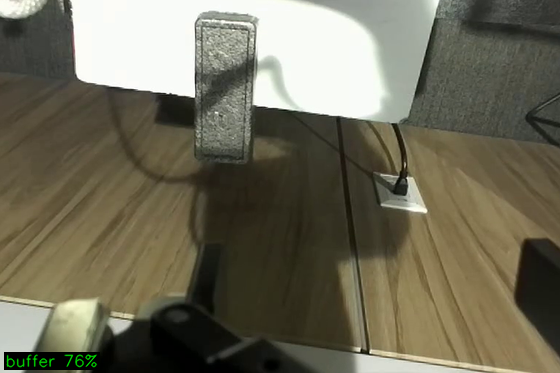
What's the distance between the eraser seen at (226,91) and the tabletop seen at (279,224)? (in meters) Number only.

0.41

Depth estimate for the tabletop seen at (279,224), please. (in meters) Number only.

0.83

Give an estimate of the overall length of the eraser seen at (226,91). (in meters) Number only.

0.12

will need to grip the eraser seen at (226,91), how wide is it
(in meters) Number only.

0.05

